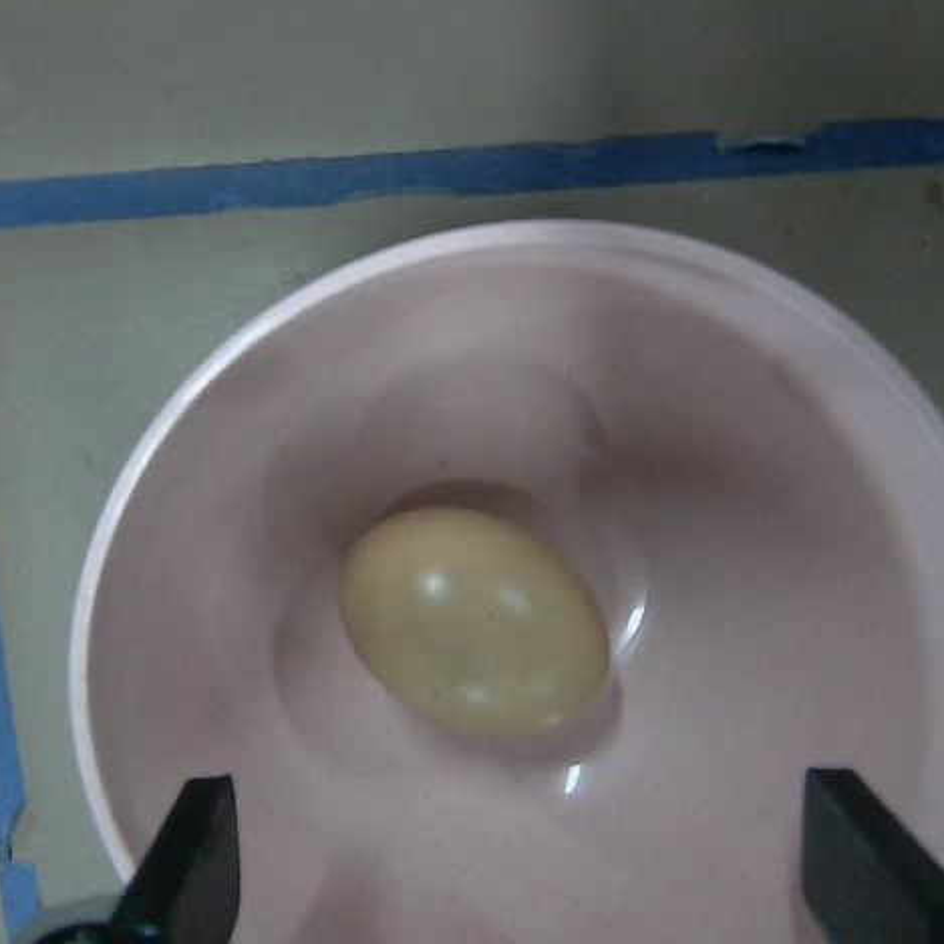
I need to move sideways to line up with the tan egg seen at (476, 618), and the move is 6 mm left.
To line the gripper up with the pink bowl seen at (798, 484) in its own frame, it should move 55 mm right and 51 mm up.
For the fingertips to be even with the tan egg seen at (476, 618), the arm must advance 23 mm.
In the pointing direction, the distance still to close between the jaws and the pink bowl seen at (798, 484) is 24 mm.
